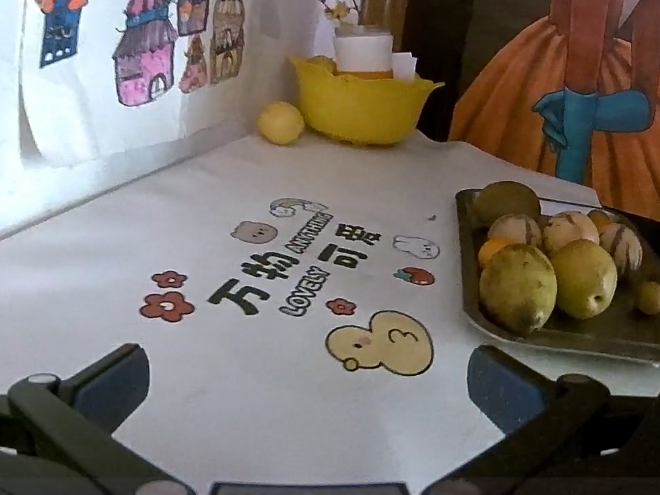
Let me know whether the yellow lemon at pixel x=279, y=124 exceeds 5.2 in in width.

no

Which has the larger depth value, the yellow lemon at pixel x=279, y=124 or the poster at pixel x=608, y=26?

poster

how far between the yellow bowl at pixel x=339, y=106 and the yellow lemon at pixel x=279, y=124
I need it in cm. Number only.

8.5

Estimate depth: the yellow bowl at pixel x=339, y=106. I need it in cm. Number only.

63.0

